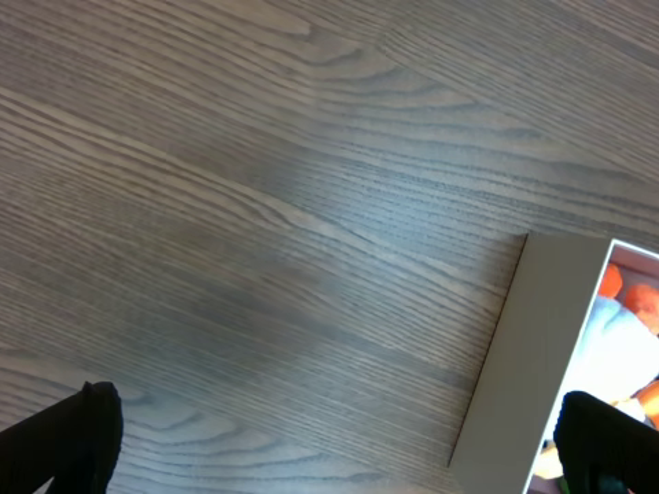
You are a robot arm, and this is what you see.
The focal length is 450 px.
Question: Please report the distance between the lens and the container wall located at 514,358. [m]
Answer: roughly 0.297 meters

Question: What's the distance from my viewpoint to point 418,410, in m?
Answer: roughly 0.334 meters

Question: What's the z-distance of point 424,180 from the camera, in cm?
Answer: roughly 32.5 centimeters

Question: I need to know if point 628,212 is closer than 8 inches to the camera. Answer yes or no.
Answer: no

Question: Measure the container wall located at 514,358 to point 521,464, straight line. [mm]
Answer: roughly 69 millimeters

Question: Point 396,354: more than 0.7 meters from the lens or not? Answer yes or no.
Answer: no

